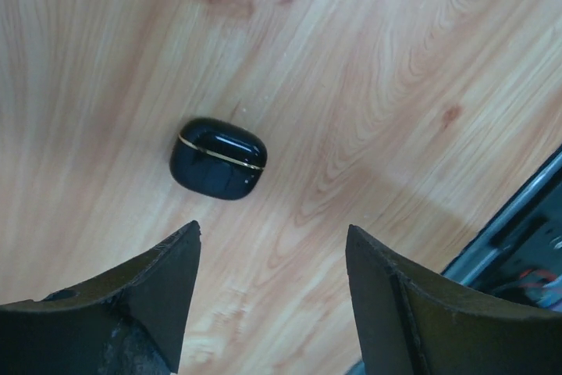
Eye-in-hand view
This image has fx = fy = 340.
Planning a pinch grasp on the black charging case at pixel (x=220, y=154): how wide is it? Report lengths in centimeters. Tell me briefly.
Measured across, the black charging case at pixel (x=220, y=154) comes to 5.1 cm.
